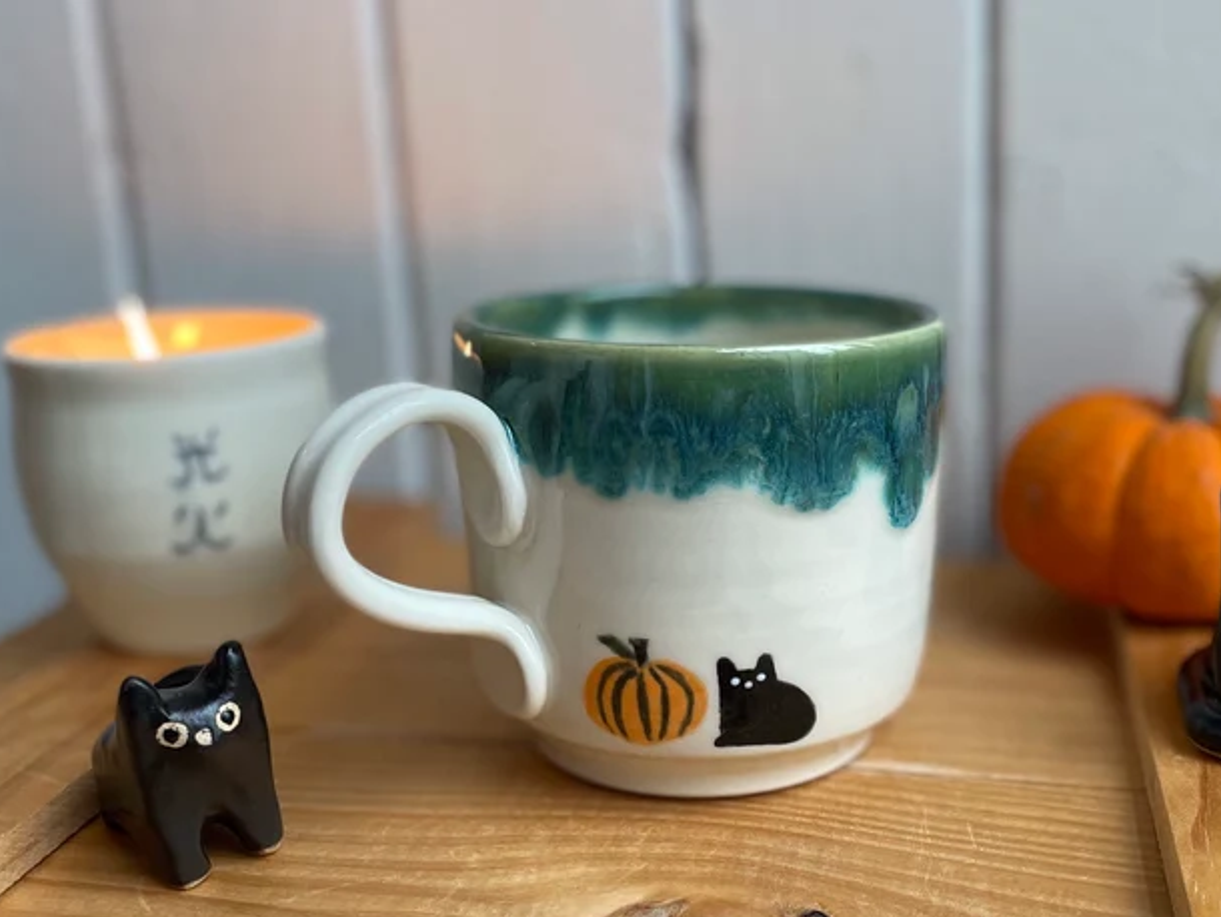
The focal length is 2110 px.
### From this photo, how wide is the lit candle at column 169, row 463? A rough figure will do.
~3 inches.

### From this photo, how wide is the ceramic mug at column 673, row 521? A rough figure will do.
~3 inches.

